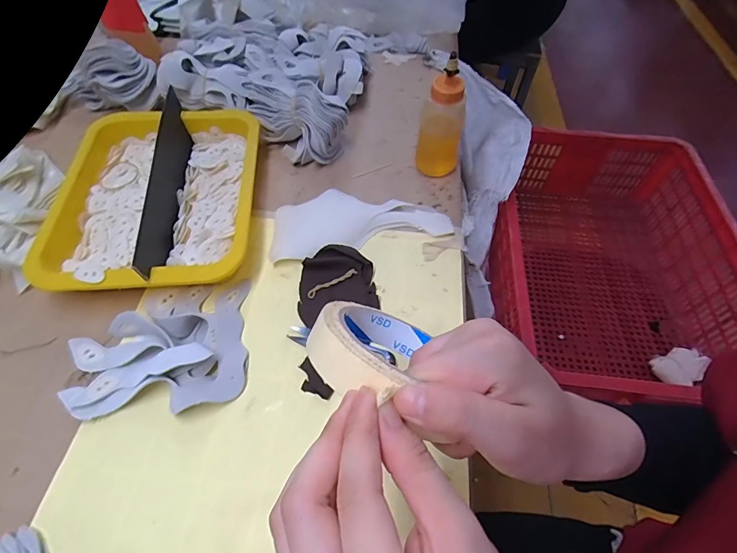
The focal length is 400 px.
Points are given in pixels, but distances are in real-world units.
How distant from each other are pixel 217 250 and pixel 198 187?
102 mm

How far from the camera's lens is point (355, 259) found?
414 mm

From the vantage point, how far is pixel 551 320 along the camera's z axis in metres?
0.826

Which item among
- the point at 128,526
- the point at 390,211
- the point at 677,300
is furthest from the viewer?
the point at 677,300

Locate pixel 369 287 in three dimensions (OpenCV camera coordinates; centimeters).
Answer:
(0.0, 1.2, 40.6)

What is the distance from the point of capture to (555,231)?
3.201 feet

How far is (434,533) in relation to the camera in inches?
5.73

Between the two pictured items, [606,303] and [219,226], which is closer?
[219,226]

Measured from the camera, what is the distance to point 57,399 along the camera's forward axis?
1.102 ft

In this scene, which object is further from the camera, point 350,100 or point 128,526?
point 350,100

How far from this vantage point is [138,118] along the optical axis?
48.9 centimetres

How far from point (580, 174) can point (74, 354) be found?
1.051m

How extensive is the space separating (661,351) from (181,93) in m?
0.940

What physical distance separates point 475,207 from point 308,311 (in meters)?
0.442

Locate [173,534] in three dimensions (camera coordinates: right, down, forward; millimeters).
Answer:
(-141, 186, 290)

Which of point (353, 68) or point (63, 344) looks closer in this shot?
point (63, 344)

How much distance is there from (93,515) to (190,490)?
0.067 m

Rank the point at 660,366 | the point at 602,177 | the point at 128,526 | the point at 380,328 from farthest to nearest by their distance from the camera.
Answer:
the point at 602,177, the point at 660,366, the point at 128,526, the point at 380,328

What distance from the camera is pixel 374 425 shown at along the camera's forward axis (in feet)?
0.517

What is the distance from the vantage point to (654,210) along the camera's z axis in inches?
37.41

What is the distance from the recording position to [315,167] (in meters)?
0.504

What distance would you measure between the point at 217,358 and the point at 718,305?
882 millimetres

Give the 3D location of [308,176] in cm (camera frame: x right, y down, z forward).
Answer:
(-7.5, -12.4, 49.8)
